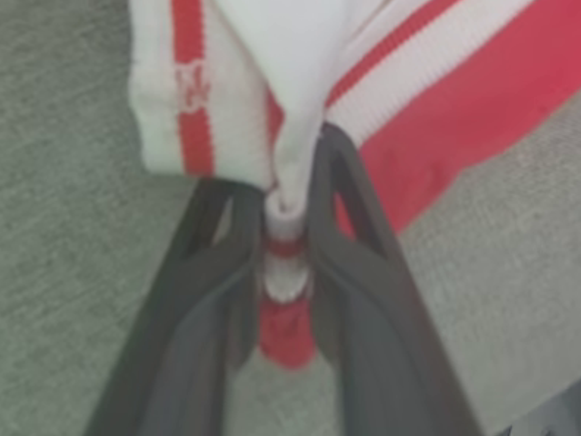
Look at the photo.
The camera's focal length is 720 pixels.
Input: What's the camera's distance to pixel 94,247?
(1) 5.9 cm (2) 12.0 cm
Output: 2
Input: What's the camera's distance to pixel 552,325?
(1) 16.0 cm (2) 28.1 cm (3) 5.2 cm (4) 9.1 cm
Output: 1
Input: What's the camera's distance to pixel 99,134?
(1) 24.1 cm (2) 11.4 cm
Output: 2
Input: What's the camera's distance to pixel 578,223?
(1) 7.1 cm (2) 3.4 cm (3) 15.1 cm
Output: 3
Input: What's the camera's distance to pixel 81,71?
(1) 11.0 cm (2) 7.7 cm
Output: 1
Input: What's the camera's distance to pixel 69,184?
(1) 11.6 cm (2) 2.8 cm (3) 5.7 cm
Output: 1
